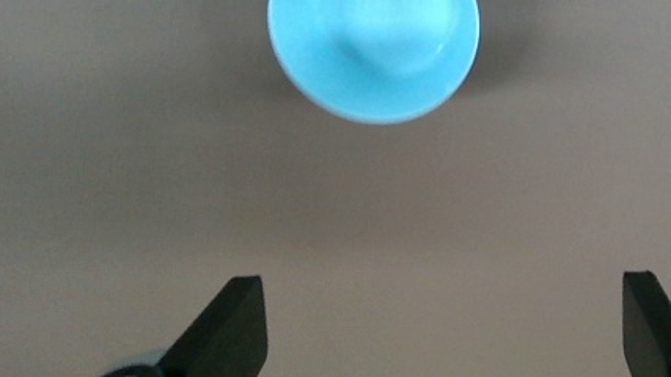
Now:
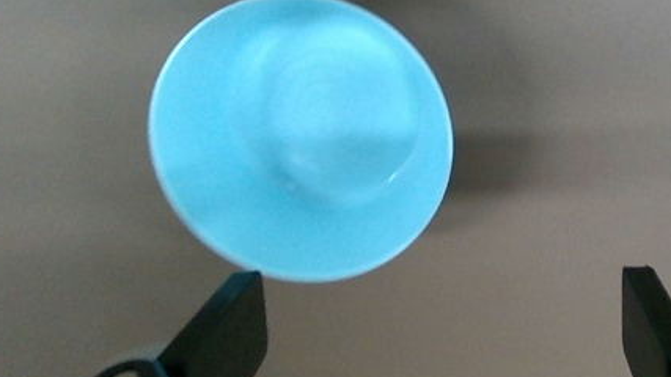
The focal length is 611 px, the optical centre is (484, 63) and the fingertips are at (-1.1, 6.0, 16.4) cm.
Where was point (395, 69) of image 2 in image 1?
out of view
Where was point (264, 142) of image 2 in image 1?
[340, 27]
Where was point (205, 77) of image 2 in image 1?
out of view
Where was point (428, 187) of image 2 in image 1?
[459, 61]
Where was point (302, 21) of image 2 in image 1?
out of view
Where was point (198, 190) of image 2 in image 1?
[299, 57]
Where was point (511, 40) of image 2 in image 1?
out of view
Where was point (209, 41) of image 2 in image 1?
out of view
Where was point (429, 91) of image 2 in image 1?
out of view
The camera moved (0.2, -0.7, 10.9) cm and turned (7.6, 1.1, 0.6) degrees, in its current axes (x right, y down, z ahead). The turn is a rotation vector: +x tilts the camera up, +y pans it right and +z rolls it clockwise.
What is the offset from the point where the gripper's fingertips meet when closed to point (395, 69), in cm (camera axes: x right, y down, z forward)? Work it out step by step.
Match in image 1: out of view, so can't triangulate
Estimated depth ≈ 27.9 cm
Right of the camera = (x - centre x) · depth / focal length = (395 - 484) · 27.9 / 611 = -4.1 cm
Down from the camera = (y - centre y) · depth / focal length = (69 - 63) · 27.9 / 611 = 0.3 cm
From the fingertips = (right, down, depth) - fingertips = (-4.1, 0.3, 27.9) - (-1.1, 6.0, 16.4) = (-3.0, -5.7, 11.5) cm
Between the fingers? no
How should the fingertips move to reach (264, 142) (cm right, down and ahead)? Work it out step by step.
Match in image 1: (340, 27)
Lens distortion: small
Without the rotation = (340, 27) rotated by (-7.6, -1.1, -0.6) degrees = (327, 110)
Disparity in x = 327 - 264 = 63 px
Pixels from centre = 327 - 484 = -157 px
Depth = (focal length · move right - pixels from centre · move ahead) / disparity = (611 · 0.2 - (-157) · 10.9) / 63 = (122.2 - (-1711.3)) / 63 = 1833.5 / 63 = 29.1 cm
Right of the camera = (x - centre x) · depth / focal length = (264 - 484) · 29.1 / 611 = -10.5 cm
Down from the camera = (y - centre y) · depth / focal length = (142 - 63) · 29.1 / 611 = 3.8 cm
From the fingertips = (right, down, depth) - fingertips = (-10.5, 3.8, 29.1) - (-1.1, 6.0, 16.4) = (-9.4, -2.2, 12.7) cm
Between the fingers? no
